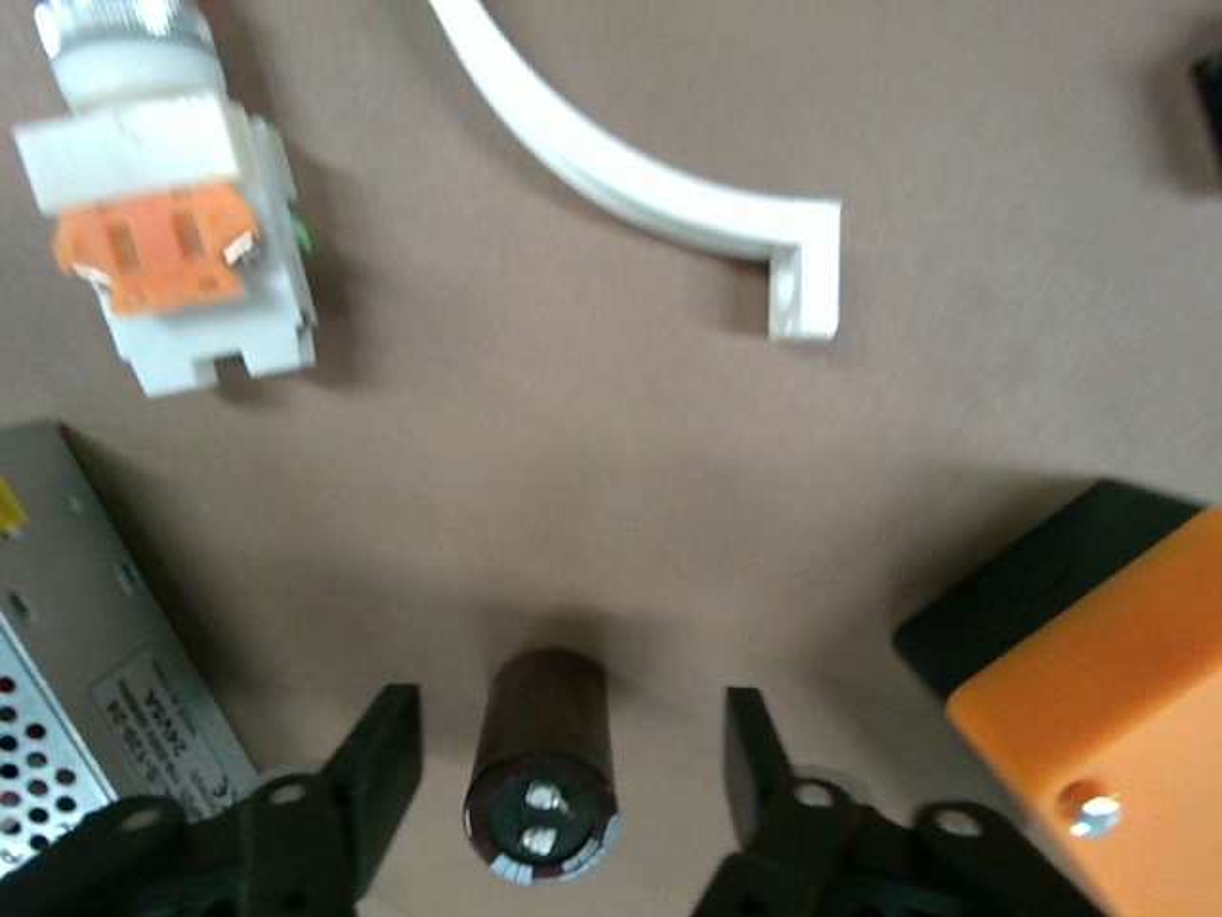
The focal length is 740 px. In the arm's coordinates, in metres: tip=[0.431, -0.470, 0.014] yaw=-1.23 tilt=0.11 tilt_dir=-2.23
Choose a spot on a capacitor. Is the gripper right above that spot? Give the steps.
Capacitor: pixel (541, 812)
Going straight down, the gripper lands at: (570, 746)
Offset right in the image ≈ -0.006 m
Offset up in the image ≈ 0.005 m (as if seen from straight overhead; perspective puts the point's pixel below the landing spot)
Image right, in the arm's axes = (cos(yaw), sin(yaw)) = (cos(-1.23), sin(-1.23)) = (0.334, -0.942)
Image up, in the arm's axes = (-sin(yaw), cos(yaw)) = (0.942, 0.334)
Move = offset right · image right + offset up · image up = -0.006 · (0.334, -0.942) + 0.005 · (0.942, 0.334) = (0.003, 0.007) m
Goal = tip + move = (0.431, -0.470) + (0.003, 0.007) = (0.434, -0.463) m
Length of the move = √(0.003² + 0.007²) = 0.008 m
Lined up (within 0.02 m)? 0.008 < 0.02, so yes
